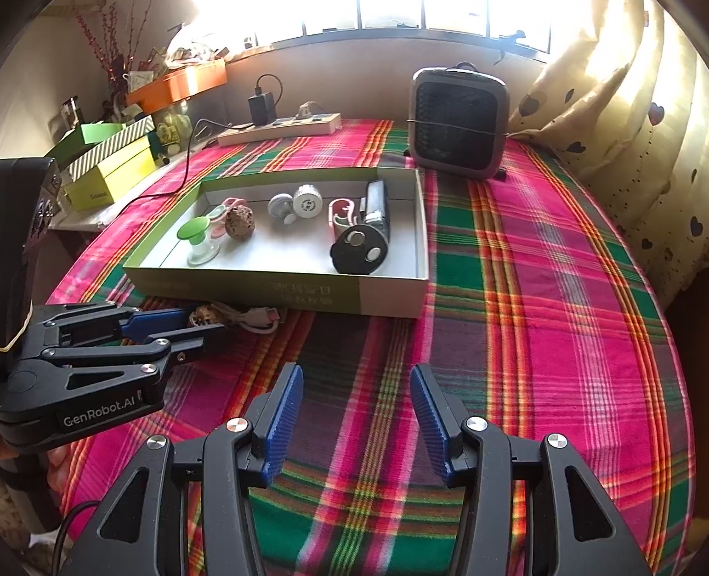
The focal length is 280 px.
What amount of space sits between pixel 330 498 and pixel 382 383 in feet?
0.226

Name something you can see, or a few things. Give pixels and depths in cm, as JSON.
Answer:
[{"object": "box", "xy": [393, 294], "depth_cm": 16.0}, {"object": "walnut", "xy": [201, 315], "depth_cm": 16.2}]

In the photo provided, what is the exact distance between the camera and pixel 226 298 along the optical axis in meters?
0.186

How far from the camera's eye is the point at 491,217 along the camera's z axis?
249 millimetres

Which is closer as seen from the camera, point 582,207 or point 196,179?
point 582,207

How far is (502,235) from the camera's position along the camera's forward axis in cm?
23.1

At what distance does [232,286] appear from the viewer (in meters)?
0.174

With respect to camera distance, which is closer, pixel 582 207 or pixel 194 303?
pixel 194 303

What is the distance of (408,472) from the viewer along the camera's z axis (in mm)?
114

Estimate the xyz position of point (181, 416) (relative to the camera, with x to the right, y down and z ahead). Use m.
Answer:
(-0.106, 0.077, 0.136)

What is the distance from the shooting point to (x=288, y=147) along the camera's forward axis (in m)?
0.422

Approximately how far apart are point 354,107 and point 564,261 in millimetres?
570

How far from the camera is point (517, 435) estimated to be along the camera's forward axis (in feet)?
0.388

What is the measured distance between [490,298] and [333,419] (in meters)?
0.132

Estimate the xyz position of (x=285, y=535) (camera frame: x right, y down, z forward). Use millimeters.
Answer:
(-33, 116, 92)

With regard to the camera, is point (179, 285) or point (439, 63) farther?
point (439, 63)

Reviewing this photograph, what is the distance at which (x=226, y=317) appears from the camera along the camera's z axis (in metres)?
0.173

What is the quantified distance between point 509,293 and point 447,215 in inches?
4.09
